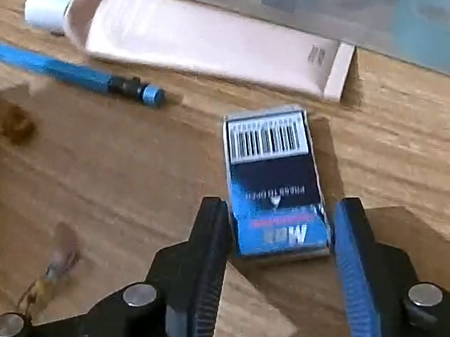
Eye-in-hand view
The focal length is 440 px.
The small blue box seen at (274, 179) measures 2.7 cm across.
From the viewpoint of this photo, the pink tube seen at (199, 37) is 16.4 cm away.
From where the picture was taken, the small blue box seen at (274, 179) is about 13.0 cm away.
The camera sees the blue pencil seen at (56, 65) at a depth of 16.9 cm.
